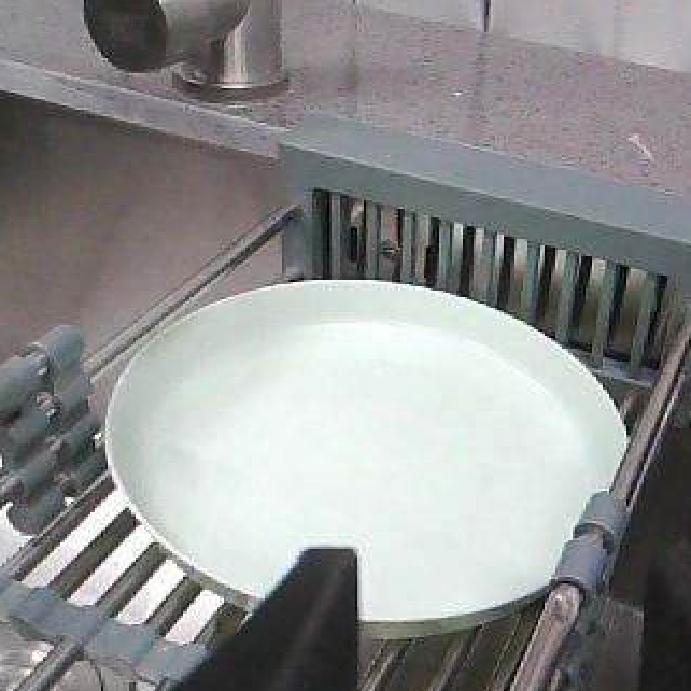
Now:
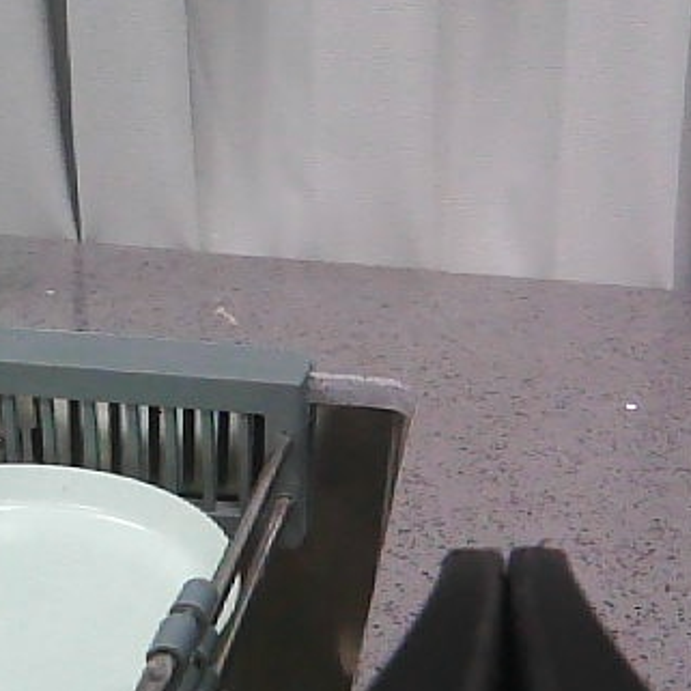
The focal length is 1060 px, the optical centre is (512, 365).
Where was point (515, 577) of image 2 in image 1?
on the gripper
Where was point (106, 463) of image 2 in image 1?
[495, 295]
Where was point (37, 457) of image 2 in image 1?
[429, 277]
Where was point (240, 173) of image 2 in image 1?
out of view
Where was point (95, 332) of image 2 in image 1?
[502, 152]
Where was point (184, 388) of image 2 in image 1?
[591, 235]
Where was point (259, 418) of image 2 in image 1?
[664, 278]
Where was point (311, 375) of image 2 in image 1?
out of view
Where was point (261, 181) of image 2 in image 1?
out of view
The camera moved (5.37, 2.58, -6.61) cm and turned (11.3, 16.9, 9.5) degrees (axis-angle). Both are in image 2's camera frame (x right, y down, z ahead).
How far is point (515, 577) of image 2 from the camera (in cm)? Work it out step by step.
Match in image 1: it moves with the camera, so can't triangulate
Depth by eye: about 10.7 cm
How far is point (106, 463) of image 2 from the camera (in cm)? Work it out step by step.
Match in image 1: (495, 295)
Lens distortion: small
Corrected for the turn = (495, 295) rotated by (-11.3, -16.9, -9.5) degrees = (176, 539)
Parallax in y = 539 - 463 = 76 px
Pixels from centre = 539 - 365 = 174 px
Depth = (focal length * move down - pixels from centre * move ahead) / parallax = (1060 * 2.58 - 174 * (-6.61)) / 76 = (2734.8 - (-1150.14)) / 76 = 3884.94 / 76 = 51.1 cm
